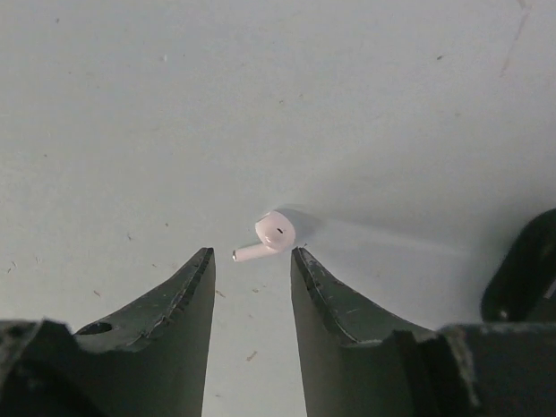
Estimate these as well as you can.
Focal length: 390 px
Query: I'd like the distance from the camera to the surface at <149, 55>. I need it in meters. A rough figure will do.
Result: 0.16
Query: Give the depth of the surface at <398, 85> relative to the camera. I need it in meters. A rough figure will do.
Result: 0.16
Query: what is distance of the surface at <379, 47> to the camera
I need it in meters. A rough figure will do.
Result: 0.16
